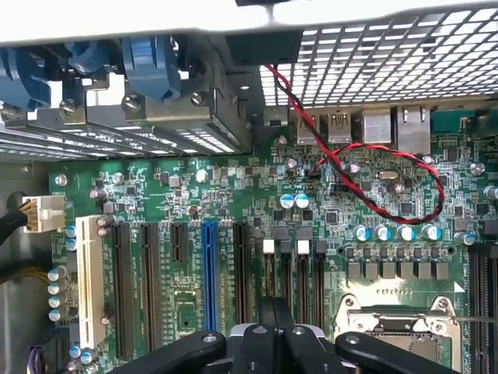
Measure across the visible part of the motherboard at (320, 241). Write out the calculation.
Physical size: about 27.2 cm
Edges: (52, 242), (470, 241)
Size in the image = sqrt((470 - 52)^2 + (242 - 241)^2) = 418 px
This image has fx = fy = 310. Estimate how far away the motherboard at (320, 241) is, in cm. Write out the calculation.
Depth = focal length * physical size / size in the image = 310 * 27.2 / 418 = 20.2 cm
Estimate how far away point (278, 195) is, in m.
0.199
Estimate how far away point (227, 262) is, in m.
0.203
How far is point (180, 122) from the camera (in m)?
0.095
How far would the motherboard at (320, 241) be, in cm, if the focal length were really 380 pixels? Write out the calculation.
Depth = focal length * physical size / size in the image = 380 * 27.2 / 418 = 24.7 cm
